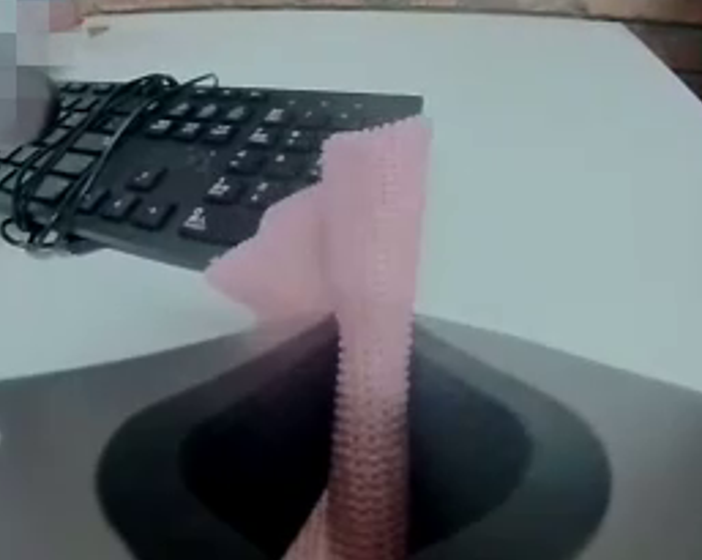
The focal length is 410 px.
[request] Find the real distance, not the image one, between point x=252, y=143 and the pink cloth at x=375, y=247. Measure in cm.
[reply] 12.0 centimetres
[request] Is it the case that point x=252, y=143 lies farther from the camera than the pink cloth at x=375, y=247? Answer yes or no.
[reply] yes
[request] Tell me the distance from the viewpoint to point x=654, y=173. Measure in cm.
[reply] 18.5 centimetres
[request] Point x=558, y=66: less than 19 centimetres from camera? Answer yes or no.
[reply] no
